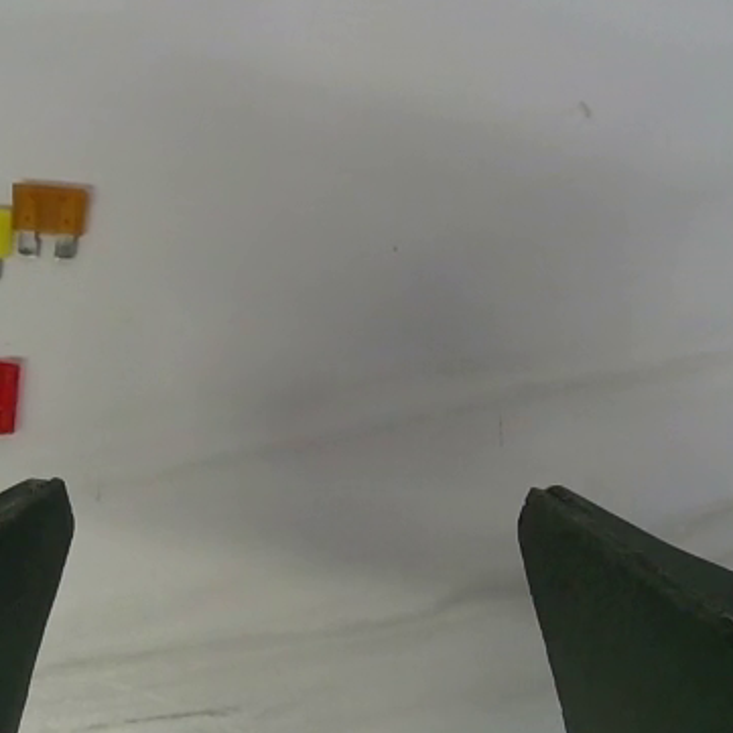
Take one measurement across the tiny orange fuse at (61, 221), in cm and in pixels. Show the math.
True size ≈ 2.0 cm
Edges: (13, 221), (88, 221)
Apparent size = 88 - 13 = 75 px
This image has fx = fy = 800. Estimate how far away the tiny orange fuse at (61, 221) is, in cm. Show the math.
Depth = focal length · true size / apparent size = 800 · 2.0 / 75 = 21.3 cm
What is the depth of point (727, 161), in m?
0.227
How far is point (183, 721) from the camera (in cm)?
20.8
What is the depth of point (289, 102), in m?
0.219
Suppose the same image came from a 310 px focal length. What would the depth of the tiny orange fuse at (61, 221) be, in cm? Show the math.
Depth = focal length · true size / apparent size = 310 · 2.0 / 75 = 8.3 cm
